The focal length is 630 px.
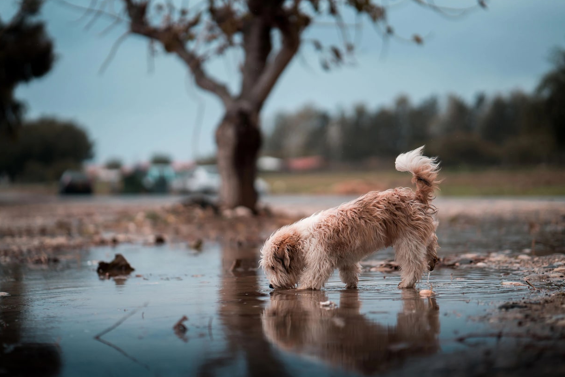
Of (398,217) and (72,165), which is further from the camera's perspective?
(72,165)

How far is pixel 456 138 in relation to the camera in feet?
162

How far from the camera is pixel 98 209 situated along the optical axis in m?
25.5

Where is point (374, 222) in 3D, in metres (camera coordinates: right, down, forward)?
(0.92, 0.34, 6.28)

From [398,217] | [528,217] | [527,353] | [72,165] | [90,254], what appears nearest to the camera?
[527,353]

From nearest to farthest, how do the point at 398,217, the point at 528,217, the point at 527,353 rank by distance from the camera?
the point at 527,353 < the point at 398,217 < the point at 528,217

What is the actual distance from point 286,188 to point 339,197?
1440 centimetres

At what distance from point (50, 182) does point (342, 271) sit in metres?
70.4

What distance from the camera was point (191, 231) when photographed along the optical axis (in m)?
14.7

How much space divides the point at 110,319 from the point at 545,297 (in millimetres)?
3623

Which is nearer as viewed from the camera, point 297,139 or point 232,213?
point 232,213

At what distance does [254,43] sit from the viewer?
57.8ft

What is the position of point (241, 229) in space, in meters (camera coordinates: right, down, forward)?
(-0.96, 0.96, 14.61)

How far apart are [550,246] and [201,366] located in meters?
7.60

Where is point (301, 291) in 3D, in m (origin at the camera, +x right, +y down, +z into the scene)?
(0.20, 1.04, 6.35)

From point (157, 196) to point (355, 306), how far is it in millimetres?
36091

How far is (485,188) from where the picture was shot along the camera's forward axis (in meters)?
36.8

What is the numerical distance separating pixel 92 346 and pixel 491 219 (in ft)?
46.3

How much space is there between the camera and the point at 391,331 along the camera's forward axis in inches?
171

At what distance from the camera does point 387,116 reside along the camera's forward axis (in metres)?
63.1

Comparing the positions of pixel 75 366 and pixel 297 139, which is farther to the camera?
pixel 297 139

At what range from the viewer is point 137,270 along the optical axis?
27.3 ft

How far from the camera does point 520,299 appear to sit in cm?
525
